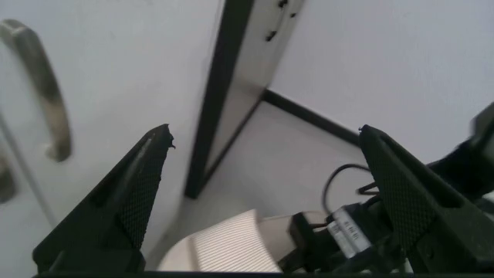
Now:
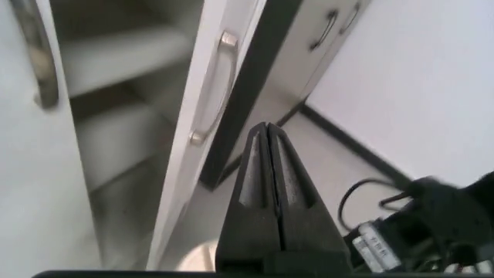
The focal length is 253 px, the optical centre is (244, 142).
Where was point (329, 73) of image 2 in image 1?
[287, 57]
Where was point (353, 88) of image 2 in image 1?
[312, 67]
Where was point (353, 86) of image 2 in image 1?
[312, 66]
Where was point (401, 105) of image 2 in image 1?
[360, 76]
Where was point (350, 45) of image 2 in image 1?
[303, 26]
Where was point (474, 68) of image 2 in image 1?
[419, 30]
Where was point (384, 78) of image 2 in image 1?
[340, 53]
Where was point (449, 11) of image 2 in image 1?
out of view
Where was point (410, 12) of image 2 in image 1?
out of view
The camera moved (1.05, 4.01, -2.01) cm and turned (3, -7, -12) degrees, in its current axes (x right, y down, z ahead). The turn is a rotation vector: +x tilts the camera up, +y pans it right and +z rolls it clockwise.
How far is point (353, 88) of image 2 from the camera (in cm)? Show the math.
Same point in image 1: (312, 67)
Lens distortion: small
Without the rotation = (312, 67) rotated by (-3, 7, 12) degrees = (359, 98)
Shift in y = 98 - 88 = 10 px
Pixels from centre = 98 - 142 = -44 px
Depth = (focal length * move down - pixels from centre * move ahead) / shift = (253 * 4.01 - (-44) * (-2.01)) / 10 = (1014.53 - 88.44) / 10 = 926.09 / 10 = 92.6 cm
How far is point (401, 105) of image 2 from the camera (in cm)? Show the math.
Same point in image 1: (360, 76)
Lens distortion: small
Without the rotation = (360, 76) rotated by (-3, 7, 12) degrees = (409, 116)
Shift in y = 116 - 105 = 11 px
Pixels from centre = 116 - 142 = -26 px
Depth = (focal length * move down - pixels from centre * move ahead) / shift = (253 * 4.01 - (-26) * (-2.01)) / 11 = (1014.53 - 52.26) / 11 = 962.27 / 11 = 87.5 cm
